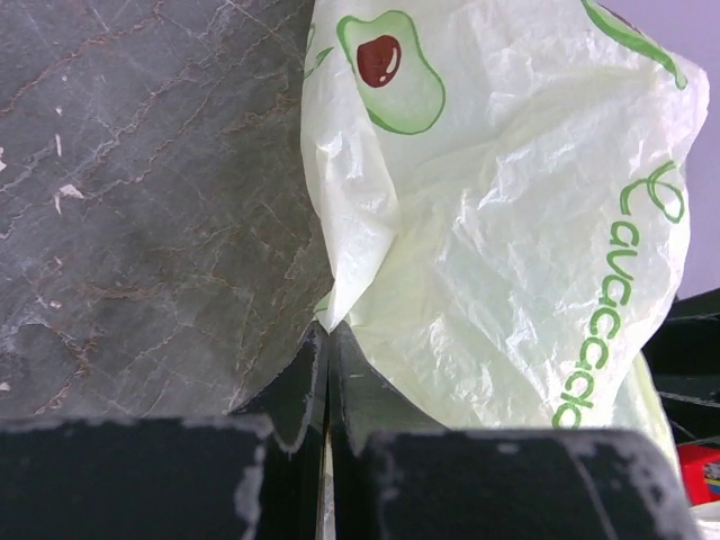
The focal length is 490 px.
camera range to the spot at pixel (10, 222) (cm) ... 16.1
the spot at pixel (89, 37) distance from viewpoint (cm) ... 18.3
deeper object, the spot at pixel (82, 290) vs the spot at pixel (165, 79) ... spot at pixel (165, 79)
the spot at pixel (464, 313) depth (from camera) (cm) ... 15.5
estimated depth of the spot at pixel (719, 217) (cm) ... 64.4
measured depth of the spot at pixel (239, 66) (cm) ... 23.3
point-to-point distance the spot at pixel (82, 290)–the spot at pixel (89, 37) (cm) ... 9.9
